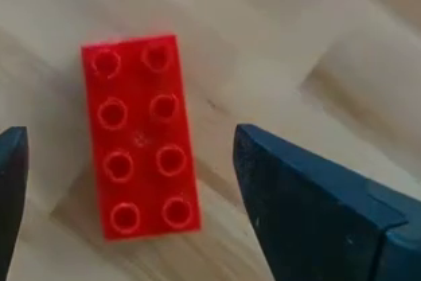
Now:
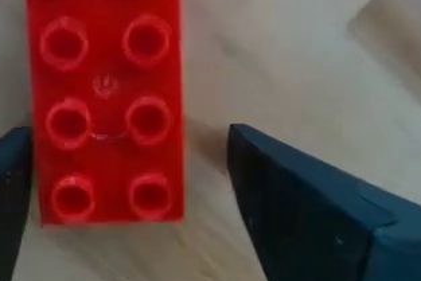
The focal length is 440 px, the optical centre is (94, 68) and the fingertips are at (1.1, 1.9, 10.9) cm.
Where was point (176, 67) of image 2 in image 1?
[185, 124]
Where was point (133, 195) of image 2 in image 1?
[165, 212]
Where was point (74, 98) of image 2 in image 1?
[121, 149]
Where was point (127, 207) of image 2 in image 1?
[162, 221]
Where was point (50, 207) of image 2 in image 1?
[110, 225]
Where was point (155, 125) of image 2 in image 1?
[175, 162]
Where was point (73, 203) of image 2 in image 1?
[126, 221]
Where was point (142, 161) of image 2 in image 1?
[169, 188]
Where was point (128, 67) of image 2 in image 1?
[154, 126]
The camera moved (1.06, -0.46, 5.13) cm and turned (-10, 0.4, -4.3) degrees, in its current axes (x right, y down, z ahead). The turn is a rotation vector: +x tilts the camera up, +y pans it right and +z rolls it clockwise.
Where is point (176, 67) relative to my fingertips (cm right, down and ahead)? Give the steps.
Match in image 1: (185, 124)
Lens distortion: small
With the camera's turn undone = (185, 124) rotated by (10, -0.4, 4.3) degrees = (180, 53)
Parallax in y = 53 − 67 = -14 px
Pixels from centre = 53 − 68 = -15 px
Depth = (focal length × move down − pixels from centre × move ahead) ÷ parallax = (440 × (-0.46) − (-15) × 5.13) ÷ (-14) = (-202.4 − (-76.95)) ÷ (-14) = -125.45 ÷ (-14) = 9.0 cm
Right of the camera = (x − centre x) × depth ÷ focal length = (176 − 94) × 9.0 ÷ 440 = 1.7 cm
Down from the camera = (y − centre y) × depth ÷ focal length = (67 − 68) × 9.0 ÷ 440 = 0.0 cm
From the fingertips = (right, down, depth) − fingertips = (1.7, 0.0, 9.0) − (1.1, 1.9, 10.9) = (0.6, -1.9, -1.9) cm
Between the fingers? no
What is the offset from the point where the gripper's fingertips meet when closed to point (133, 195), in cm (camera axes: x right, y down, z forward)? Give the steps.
Match in image 1: (165, 212)
Lens distortion: small
With the camera's turn undone = (165, 212) rotated by (10, -0.4, 4.3) degrees = (151, 135)
Parallax in y = 135 − 195 = -60 px
Pixels from centre = 135 − 68 = 67 px
Depth = (focal length × move down − pixels from centre × move ahead) ÷ parallax = (440 × (-0.46) − 67 × 5.13) ÷ (-60) = (-202.4 − 343.71) ÷ (-60) = -546.11 ÷ (-60) = 9.1 cm
Right of the camera = (x − centre x) × depth ÷ focal length = (133 − 94) × 9.1 ÷ 440 = 0.8 cm
Down from the camera = (y − centre y) × depth ÷ focal length = (195 − 68) × 9.1 ÷ 440 = 2.6 cm
From the fingertips = (right, down, depth) − fingertips = (0.8, 2.6, 9.1) − (1.1, 1.9, 10.9) = (-0.3, 0.7, -1.8) cm
Between the fingers? yes
